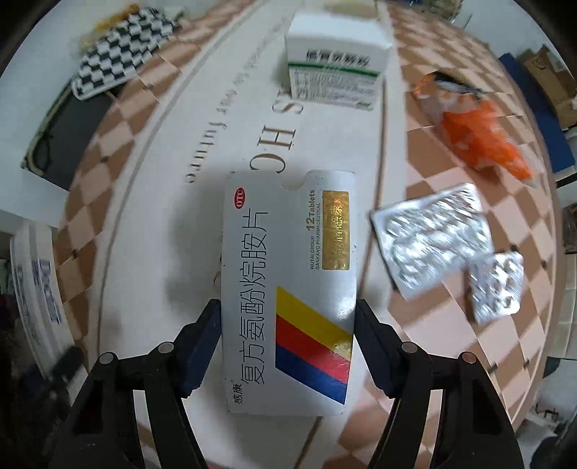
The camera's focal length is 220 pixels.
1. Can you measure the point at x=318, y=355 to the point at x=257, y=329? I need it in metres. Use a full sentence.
Measured point to point, the point at x=318, y=355 and the point at x=257, y=329 are 0.032 metres apart.
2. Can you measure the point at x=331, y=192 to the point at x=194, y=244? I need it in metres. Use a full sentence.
Measured point to point, the point at x=331, y=192 and the point at x=194, y=244 are 0.094 metres apart.
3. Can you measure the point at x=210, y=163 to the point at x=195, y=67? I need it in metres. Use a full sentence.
Measured point to point, the point at x=210, y=163 and the point at x=195, y=67 are 0.159 metres apart.
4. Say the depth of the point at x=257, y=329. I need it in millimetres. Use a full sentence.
The point at x=257, y=329 lies at roughly 102 millimetres from the camera.
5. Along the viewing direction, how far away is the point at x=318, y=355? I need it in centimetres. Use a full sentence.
The depth of the point at x=318, y=355 is 9.9 centimetres.
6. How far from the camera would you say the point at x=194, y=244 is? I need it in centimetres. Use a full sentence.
Along the camera's viewing axis, the point at x=194, y=244 is 14.0 centimetres out.
